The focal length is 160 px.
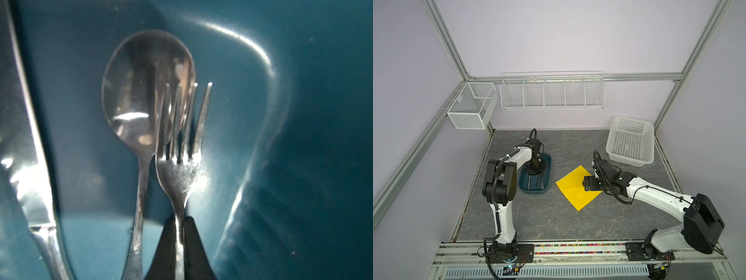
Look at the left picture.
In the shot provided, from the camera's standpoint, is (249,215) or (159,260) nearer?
(159,260)

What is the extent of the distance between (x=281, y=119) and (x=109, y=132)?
0.086 metres

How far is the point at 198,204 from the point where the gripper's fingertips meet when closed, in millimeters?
20

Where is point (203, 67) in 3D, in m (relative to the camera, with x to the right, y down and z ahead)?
(0.007, -0.029, 0.068)

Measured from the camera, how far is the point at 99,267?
0.333ft

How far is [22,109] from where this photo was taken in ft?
0.185

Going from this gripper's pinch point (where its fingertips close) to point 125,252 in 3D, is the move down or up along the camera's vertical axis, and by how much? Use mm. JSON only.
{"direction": "down", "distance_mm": 20}

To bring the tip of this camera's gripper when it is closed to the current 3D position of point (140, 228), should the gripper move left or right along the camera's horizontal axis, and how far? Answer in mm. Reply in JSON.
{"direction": "left", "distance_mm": 21}

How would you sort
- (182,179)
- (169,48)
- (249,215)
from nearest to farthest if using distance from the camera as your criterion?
(169,48), (182,179), (249,215)

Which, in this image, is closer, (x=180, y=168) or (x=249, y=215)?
(x=180, y=168)

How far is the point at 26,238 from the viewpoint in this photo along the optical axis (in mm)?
79

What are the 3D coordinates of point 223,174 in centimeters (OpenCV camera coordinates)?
(2.2, 1.9, 9.6)

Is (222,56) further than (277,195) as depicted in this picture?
No

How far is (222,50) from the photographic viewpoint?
6.7 cm

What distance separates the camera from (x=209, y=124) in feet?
0.260

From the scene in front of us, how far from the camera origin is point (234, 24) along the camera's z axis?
0.063 m

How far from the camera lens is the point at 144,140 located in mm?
72

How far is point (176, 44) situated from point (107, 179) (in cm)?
6.8

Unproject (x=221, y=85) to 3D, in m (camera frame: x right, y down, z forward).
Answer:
(0.016, -0.024, 0.073)

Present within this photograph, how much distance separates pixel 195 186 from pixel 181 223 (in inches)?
0.79

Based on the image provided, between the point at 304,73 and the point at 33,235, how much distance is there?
0.149 metres

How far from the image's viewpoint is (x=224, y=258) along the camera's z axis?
12.2 centimetres

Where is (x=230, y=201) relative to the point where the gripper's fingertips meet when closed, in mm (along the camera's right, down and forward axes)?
(36, -12, 12)

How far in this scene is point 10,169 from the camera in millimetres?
63

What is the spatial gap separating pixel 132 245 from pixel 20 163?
0.074m

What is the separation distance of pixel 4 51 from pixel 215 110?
82mm

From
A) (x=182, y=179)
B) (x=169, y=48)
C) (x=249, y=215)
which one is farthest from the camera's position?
(x=249, y=215)
